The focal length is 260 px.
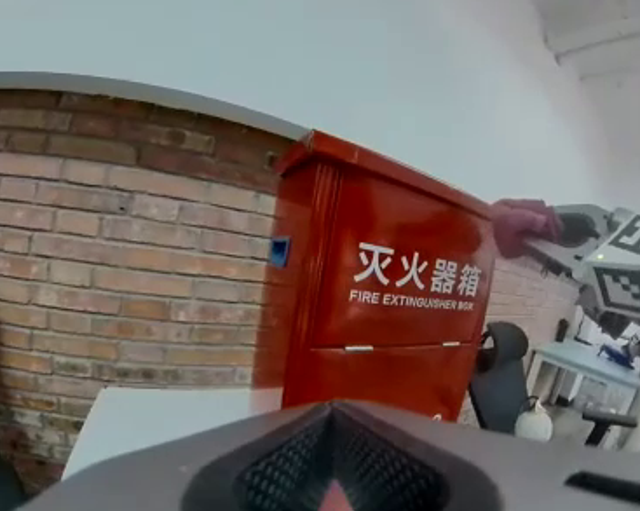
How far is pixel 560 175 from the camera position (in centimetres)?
122.7

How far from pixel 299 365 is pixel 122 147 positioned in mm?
638

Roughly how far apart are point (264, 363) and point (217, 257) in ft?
1.229

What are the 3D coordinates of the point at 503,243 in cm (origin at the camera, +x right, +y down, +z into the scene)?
(24.0, -1.9, 30.4)

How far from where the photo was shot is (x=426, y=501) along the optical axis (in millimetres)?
53

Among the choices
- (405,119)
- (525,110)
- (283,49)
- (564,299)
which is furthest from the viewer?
(564,299)

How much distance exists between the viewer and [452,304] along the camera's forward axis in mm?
346

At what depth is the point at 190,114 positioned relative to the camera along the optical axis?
0.582 meters

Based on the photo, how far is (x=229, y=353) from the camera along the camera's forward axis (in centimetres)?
66.7

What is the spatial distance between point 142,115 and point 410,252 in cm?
67.4

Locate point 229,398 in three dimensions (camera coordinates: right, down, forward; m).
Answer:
(-0.243, 0.377, 0.624)

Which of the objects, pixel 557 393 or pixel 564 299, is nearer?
pixel 564 299

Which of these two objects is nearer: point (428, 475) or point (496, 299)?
point (428, 475)

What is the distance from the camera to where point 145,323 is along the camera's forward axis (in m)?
0.573

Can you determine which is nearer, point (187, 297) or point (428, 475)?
point (428, 475)

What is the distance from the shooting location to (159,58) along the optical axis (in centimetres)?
42.1

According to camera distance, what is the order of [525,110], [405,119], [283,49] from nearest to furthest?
[283,49] < [405,119] < [525,110]

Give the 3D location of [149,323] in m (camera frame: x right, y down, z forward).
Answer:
(-0.424, 0.164, 0.577)

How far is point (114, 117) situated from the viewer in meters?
0.505

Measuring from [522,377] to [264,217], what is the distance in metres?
1.221

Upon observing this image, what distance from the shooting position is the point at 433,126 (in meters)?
0.728

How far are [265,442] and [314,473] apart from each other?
0.033 metres

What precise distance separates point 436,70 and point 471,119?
217 mm
